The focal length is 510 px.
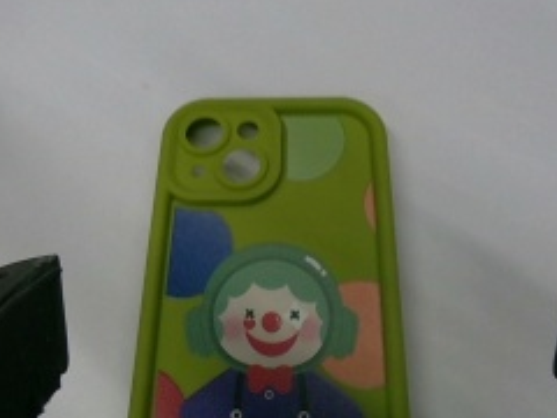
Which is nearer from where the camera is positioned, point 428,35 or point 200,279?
point 200,279

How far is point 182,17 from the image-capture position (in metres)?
0.214

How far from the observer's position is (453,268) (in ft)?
0.525

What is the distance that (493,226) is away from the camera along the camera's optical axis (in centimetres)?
16.6

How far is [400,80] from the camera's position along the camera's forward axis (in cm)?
19.4

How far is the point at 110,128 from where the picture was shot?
0.190 metres

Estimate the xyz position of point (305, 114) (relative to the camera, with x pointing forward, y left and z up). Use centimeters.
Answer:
(17.4, -0.9, 3.2)

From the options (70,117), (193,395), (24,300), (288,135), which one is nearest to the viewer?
(24,300)

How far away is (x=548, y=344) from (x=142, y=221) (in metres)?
0.133

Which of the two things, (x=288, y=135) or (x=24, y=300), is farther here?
(x=288, y=135)

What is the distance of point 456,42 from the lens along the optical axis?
20.1 cm

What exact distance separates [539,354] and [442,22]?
5.14 inches

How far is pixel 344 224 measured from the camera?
0.155 metres

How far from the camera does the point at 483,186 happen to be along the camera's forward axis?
0.172 metres

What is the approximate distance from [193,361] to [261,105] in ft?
0.284

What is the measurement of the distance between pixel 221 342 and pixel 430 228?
0.077 meters

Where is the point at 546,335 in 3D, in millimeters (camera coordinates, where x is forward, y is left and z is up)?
(149, -79, -37)

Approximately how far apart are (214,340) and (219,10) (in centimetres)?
14.1

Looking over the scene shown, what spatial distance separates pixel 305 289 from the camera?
0.147 m

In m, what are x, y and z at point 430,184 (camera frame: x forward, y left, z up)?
(0.174, -0.051, 0.008)

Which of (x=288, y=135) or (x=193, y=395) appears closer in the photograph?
(x=193, y=395)

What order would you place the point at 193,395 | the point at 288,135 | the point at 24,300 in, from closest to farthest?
1. the point at 24,300
2. the point at 193,395
3. the point at 288,135

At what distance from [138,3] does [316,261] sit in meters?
0.144
